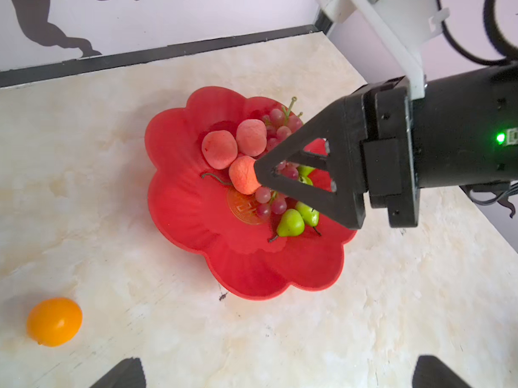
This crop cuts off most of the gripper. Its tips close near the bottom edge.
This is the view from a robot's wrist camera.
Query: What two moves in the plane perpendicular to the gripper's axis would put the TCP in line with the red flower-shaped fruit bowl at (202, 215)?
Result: 80 mm left, 59 mm down
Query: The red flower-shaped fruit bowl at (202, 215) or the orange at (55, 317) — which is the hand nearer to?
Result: closer: the orange
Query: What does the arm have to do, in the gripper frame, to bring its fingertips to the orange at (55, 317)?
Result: 155 mm left, 66 mm down, 90 mm forward
